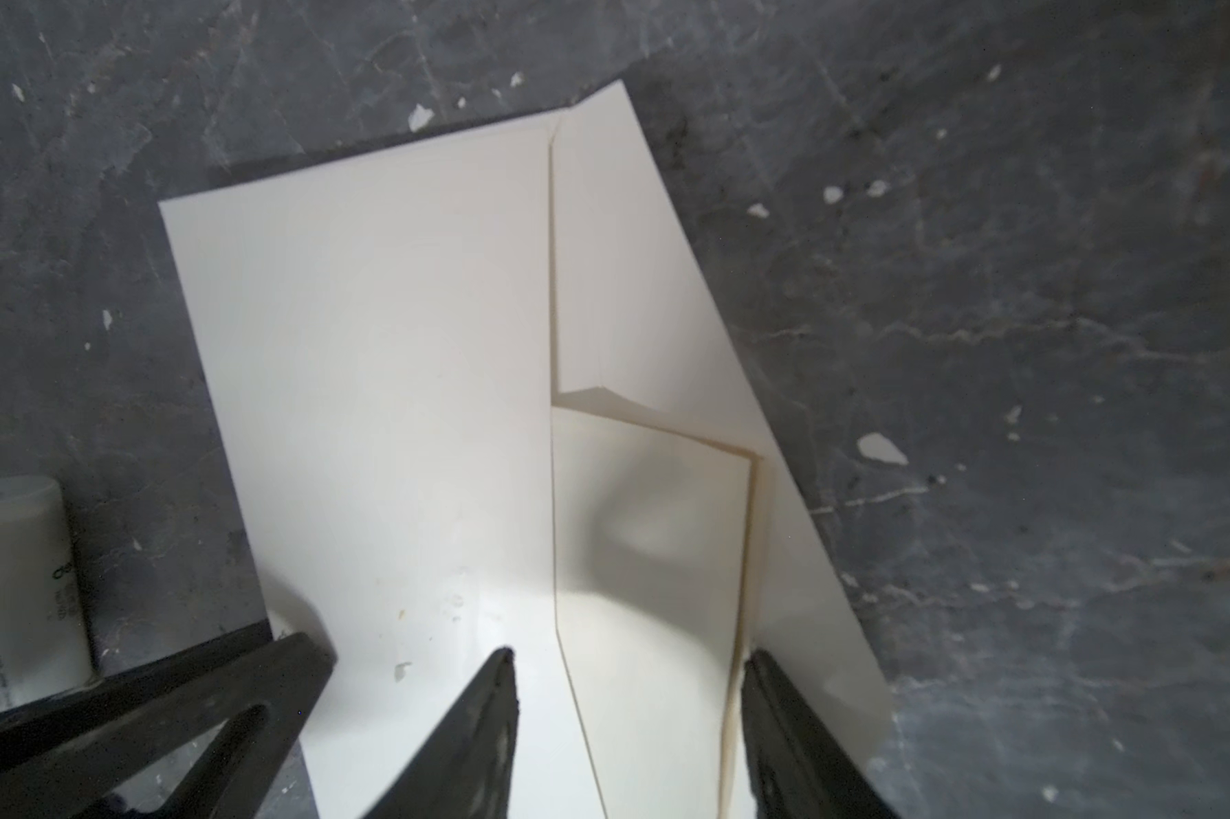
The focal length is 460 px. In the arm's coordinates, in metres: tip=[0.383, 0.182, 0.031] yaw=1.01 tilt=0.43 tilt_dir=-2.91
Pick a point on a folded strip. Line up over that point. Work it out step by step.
Folded strip: pixel (643, 529)
Spot straight below the gripper: (647, 623)
Gap right in the picture ≈ -0.001 m
Gap up in the picture ≈ 0.023 m
Picture right, in the arm's axes = (cos(yaw), sin(yaw)) = (cos(1.01), sin(1.01)) = (0.532, 0.847)
Picture up, in the arm's axes = (-sin(yaw), cos(yaw)) = (-0.847, 0.532)
Move = gap right × picture right + gap up × picture up = -0.001 × (0.532, 0.847) + 0.023 × (-0.847, 0.532) = (-0.020, 0.011) m
Goal = tip + move = (0.383, 0.182) + (-0.020, 0.011) = (0.363, 0.193) m
Length of the move = √((-0.020)² + 0.011²) = 0.023 m
Lined up before moving (within 0.02 m)? 0.023 ≥ 0.02, so no
